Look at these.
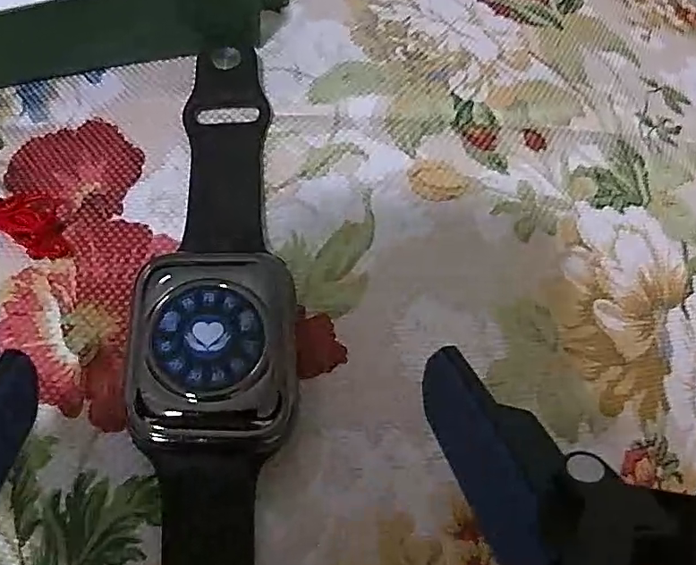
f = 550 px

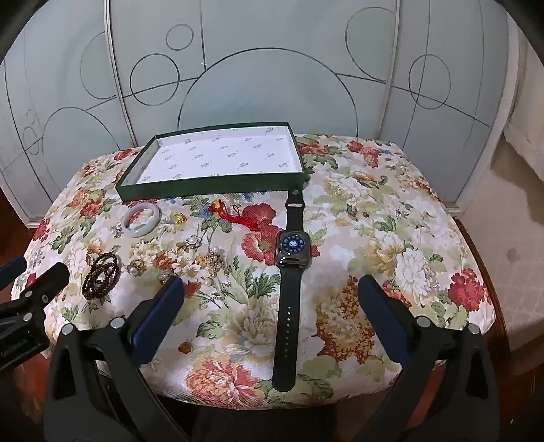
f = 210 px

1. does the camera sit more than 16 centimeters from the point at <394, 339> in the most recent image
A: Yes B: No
B
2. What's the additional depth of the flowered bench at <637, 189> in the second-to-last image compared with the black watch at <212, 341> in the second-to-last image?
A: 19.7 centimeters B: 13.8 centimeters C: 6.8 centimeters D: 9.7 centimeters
C
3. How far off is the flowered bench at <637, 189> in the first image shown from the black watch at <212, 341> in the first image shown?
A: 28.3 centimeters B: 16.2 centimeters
B
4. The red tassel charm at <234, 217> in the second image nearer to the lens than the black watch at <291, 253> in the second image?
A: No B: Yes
A
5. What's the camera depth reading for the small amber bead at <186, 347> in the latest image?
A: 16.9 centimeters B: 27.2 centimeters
A
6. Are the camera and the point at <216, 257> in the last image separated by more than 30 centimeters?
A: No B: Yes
A
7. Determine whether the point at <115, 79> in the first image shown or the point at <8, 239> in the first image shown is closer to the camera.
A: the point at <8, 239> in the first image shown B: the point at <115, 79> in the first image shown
A
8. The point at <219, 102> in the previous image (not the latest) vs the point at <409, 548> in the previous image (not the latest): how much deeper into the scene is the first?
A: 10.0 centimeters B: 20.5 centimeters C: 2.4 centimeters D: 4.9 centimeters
D
